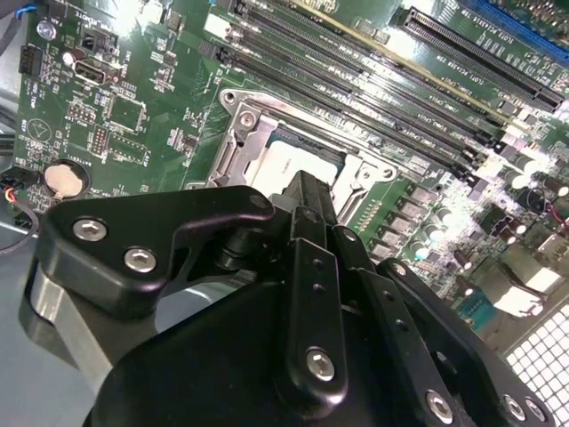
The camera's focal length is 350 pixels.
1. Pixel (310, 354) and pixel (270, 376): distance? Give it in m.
0.008 m
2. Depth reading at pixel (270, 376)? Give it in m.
0.064 m
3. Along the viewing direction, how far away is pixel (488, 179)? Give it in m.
0.184 m
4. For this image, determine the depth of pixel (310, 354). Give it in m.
0.064 m
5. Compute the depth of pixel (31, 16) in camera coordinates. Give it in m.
0.160 m
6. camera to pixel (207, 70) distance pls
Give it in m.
0.172 m
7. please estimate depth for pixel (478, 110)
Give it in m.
0.181 m
